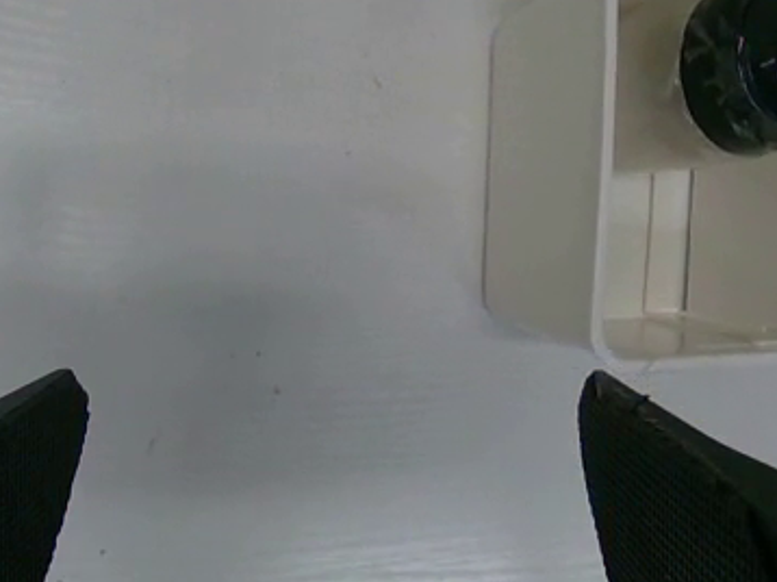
**Would the tool's pointing direction hit within 2 inches of the tray near x=550, y=172?**
No

**Given the gripper's current pointing direction, how far ahead of the fingertips is the tray near x=550, y=172 in inches?**
6

